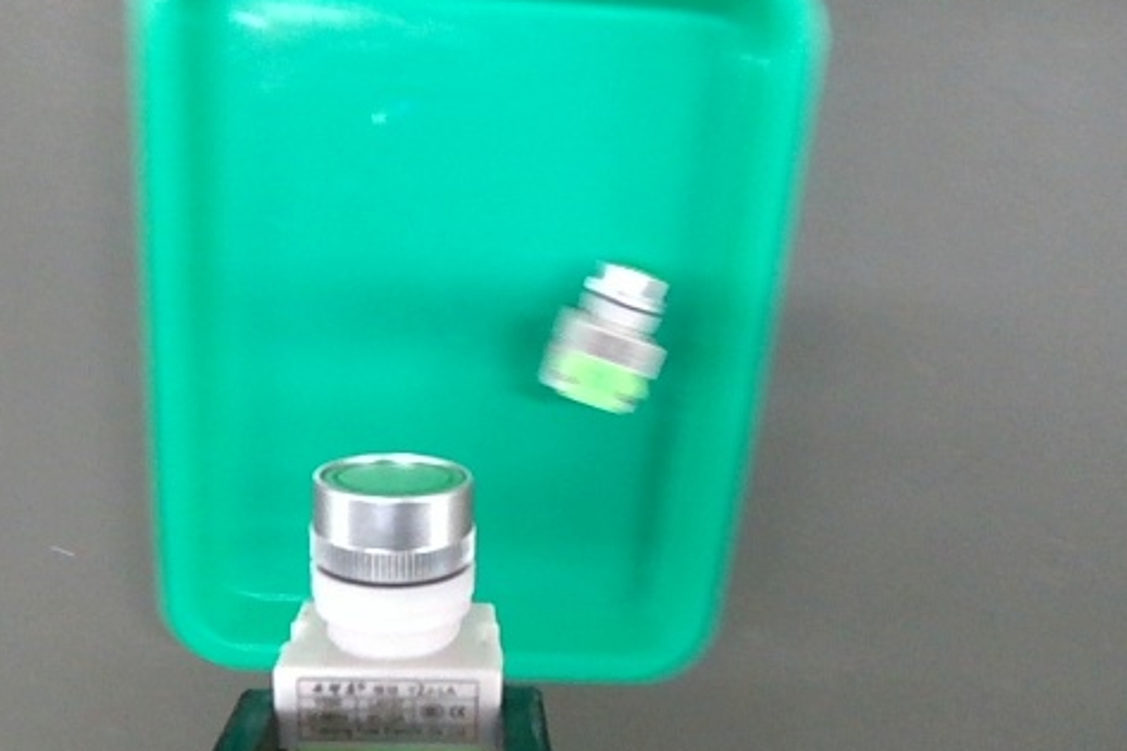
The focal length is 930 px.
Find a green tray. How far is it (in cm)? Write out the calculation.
Pixel: (408, 118)
Edge pixels: (147, 281), (775, 305)
Size in the image = sqrt((775 - 147)**2 + (305 - 281)**2) = 628 px
Physical size ~ 26.3 cm
Depth = focal length * physical size / size in the image = 930 * 26.3 / 628 = 38.9 cm
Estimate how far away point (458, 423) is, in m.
0.44
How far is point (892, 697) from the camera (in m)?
0.50
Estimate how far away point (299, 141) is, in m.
0.39
